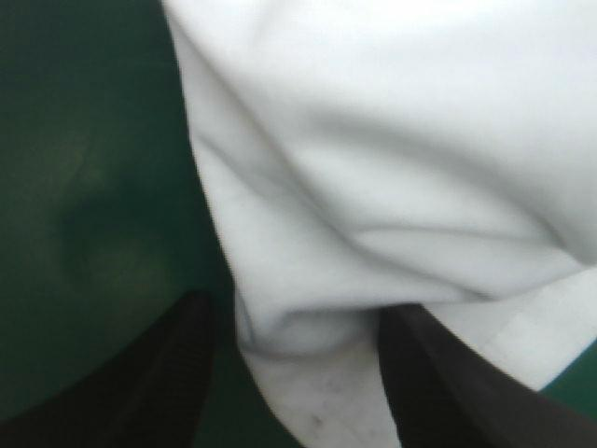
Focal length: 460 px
Query: Which has the larger distance to the camera, the spot at pixel [232, 54] or the spot at pixel [109, 135]?
Result: the spot at pixel [109, 135]
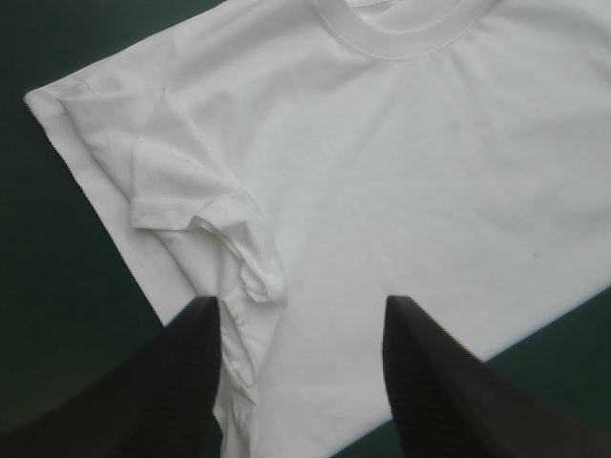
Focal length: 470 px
Query: Which has the larger distance to the camera, the spot at pixel [71, 244] or the spot at pixel [604, 72]?
Result: the spot at pixel [604, 72]
